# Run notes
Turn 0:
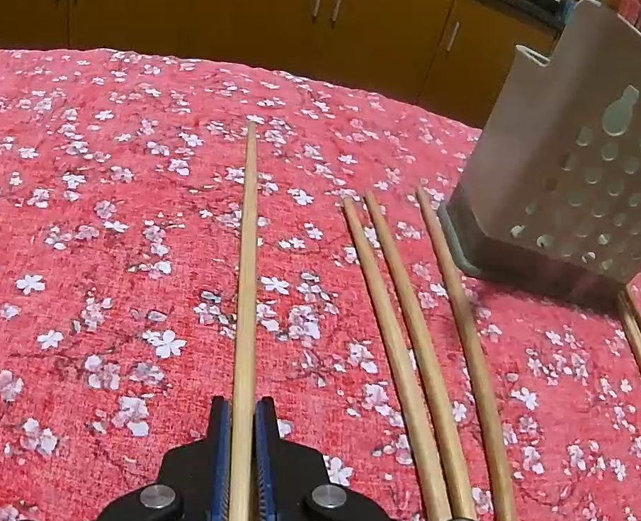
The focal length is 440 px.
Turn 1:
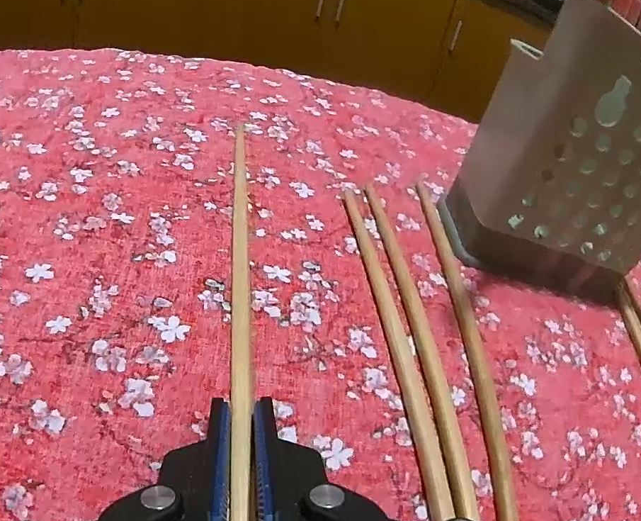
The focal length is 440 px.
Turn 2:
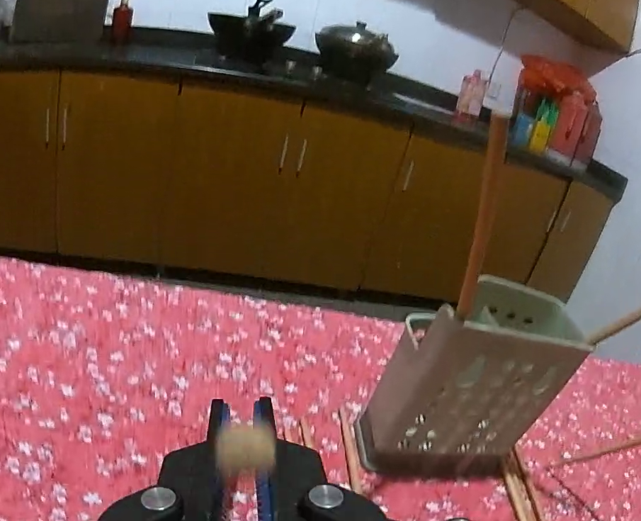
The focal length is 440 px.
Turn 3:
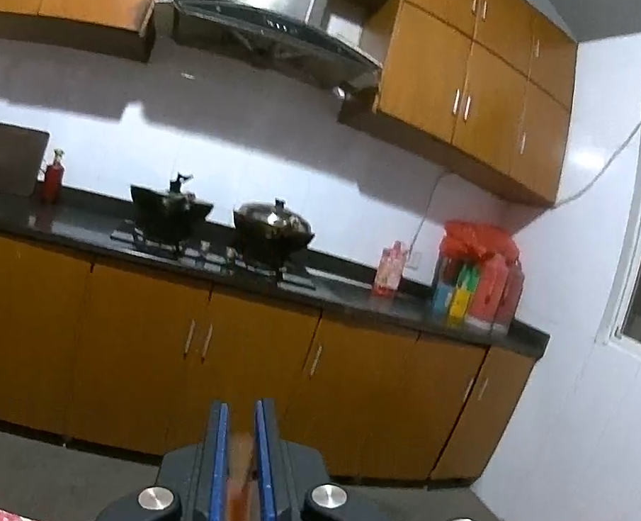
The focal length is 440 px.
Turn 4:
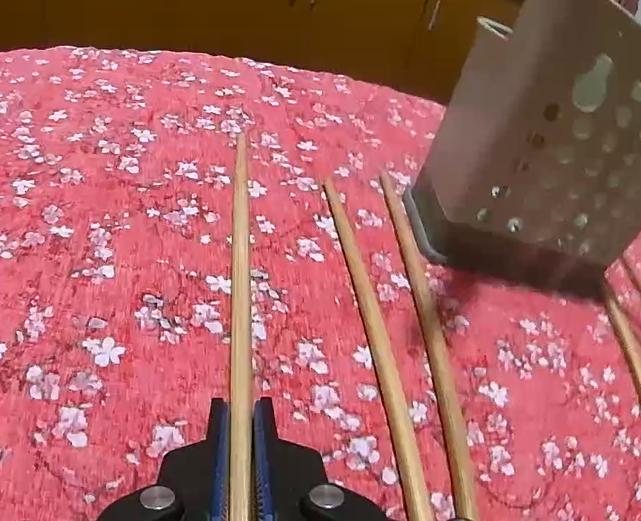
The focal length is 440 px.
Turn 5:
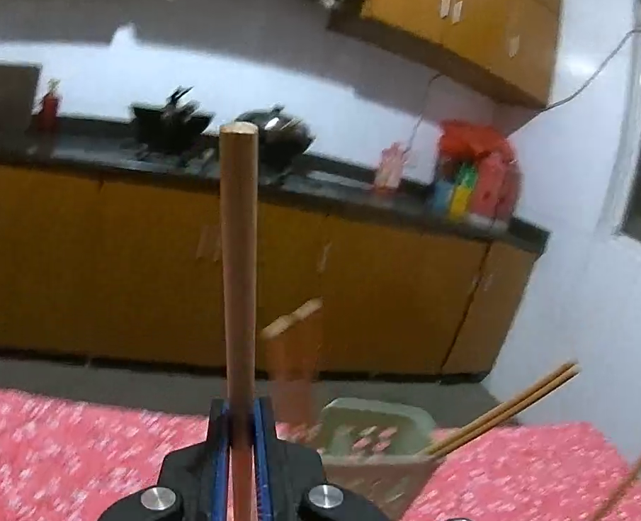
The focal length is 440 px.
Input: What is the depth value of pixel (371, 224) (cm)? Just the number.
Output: 159.3
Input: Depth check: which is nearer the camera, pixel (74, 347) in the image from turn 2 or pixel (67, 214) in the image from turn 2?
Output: pixel (74, 347) in the image from turn 2
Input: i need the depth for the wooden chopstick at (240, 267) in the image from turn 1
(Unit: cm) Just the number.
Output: 16.2
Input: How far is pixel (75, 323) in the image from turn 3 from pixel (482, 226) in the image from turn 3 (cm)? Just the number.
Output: 197.6
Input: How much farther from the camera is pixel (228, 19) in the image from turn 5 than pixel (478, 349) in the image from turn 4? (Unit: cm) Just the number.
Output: 149.9
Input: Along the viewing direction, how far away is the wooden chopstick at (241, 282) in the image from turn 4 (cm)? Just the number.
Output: 15.5
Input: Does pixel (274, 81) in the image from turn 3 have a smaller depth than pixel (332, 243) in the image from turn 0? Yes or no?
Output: No
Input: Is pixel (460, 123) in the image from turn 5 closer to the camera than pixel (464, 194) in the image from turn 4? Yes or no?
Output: No
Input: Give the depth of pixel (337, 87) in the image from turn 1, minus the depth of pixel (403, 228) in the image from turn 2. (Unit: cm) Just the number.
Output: -126.3
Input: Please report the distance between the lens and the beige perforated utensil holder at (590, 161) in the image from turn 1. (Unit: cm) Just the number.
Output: 17.1
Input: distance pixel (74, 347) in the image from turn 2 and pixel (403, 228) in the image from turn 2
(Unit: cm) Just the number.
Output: 139.8
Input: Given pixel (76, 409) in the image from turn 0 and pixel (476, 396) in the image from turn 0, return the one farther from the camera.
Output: pixel (476, 396) in the image from turn 0
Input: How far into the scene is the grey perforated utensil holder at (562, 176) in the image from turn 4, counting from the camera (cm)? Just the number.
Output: 17.0
